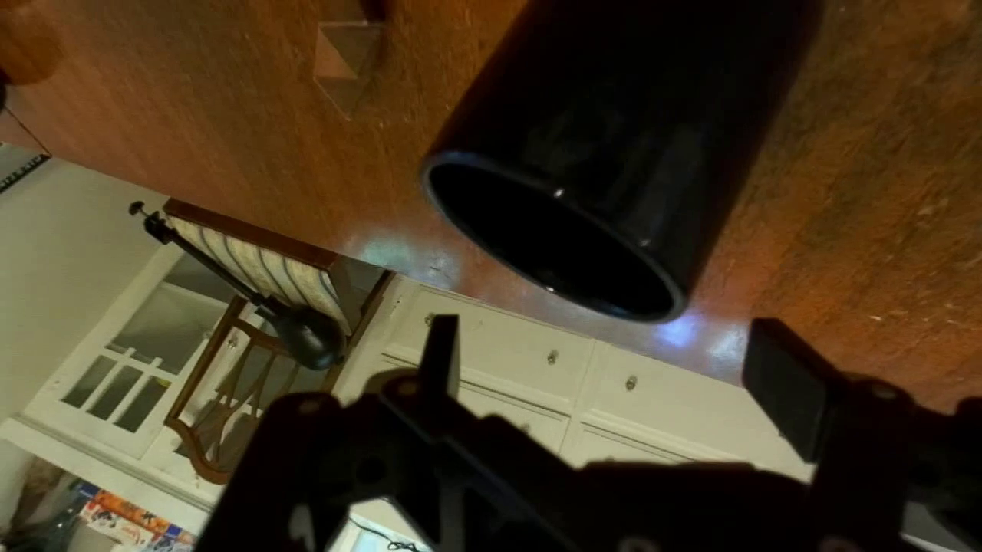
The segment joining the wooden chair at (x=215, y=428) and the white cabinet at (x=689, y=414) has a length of 1353 mm.
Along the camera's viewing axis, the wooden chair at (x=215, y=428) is 1620 mm out.
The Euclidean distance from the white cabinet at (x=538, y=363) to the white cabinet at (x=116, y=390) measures 1323 mm.
